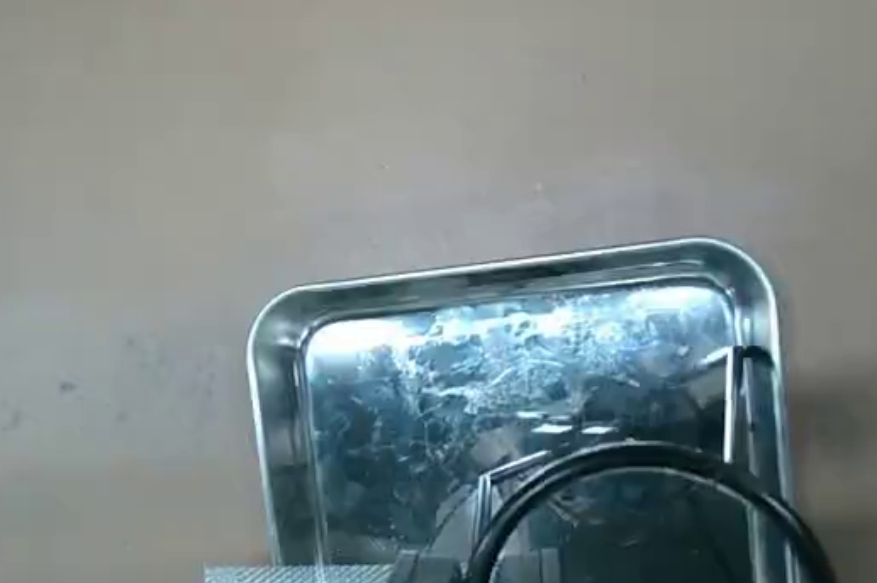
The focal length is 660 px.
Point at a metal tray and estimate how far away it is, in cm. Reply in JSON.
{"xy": [409, 394], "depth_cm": 27.4}
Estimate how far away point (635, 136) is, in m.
0.253
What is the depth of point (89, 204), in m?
0.297
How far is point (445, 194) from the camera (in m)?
0.268
